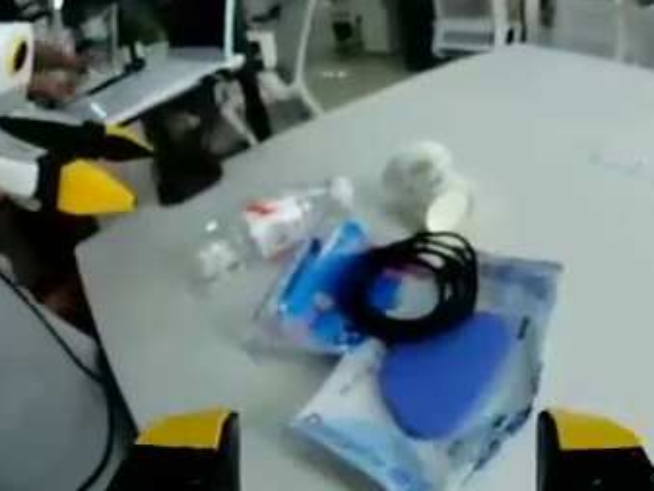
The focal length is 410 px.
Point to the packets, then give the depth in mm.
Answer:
[365,427], 238 mm

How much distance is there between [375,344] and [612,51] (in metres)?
1.054

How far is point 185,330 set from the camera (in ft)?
1.145

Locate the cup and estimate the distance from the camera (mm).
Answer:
[424, 179], 371 mm

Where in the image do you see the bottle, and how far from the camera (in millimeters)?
(259, 228), 376 millimeters

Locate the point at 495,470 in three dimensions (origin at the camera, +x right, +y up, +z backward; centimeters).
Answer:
(9.5, -13.5, -20.1)

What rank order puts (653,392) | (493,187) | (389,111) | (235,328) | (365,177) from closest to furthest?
(653,392)
(235,328)
(493,187)
(365,177)
(389,111)

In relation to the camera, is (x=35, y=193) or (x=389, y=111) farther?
(x=389, y=111)

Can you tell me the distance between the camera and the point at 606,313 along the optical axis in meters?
0.264

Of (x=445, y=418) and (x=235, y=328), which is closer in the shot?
(x=445, y=418)

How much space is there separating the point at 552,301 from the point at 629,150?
0.347 meters

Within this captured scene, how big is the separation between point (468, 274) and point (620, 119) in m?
0.483

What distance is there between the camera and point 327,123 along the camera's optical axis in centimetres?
67.4

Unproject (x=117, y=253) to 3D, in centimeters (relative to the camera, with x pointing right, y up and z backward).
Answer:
(-26.9, -1.2, -47.6)

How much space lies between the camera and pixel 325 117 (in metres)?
0.695

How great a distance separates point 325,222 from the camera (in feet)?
1.436

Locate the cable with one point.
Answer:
(410, 288)

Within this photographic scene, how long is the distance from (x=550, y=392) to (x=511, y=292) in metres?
0.088

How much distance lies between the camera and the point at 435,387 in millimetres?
249

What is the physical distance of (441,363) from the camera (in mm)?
261

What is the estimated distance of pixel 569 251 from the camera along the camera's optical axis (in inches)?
12.87

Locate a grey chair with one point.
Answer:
[6, 437]
